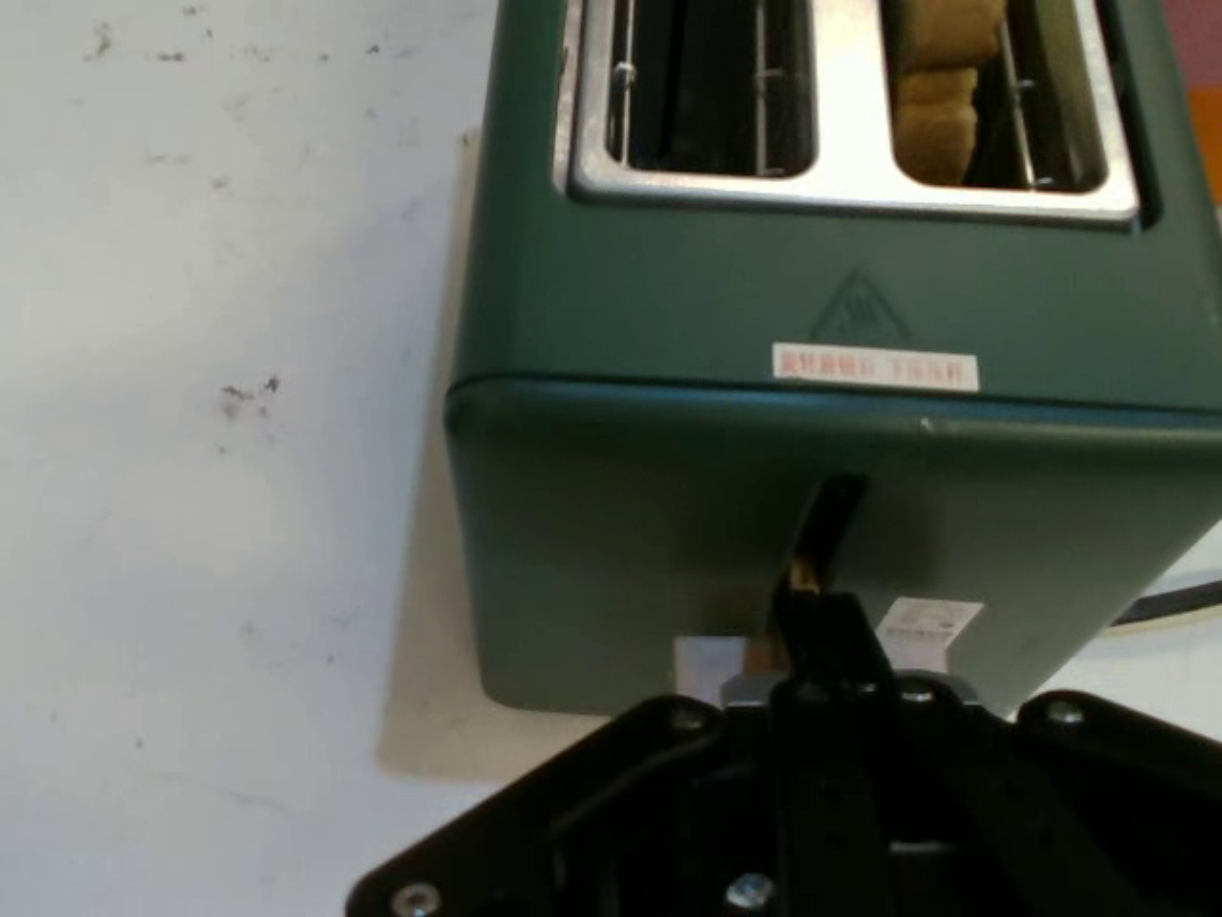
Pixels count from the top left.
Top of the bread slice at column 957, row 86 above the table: 16.7 centimeters
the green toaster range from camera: 17.3 centimeters
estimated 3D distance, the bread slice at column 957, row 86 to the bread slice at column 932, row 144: 1.1 centimeters
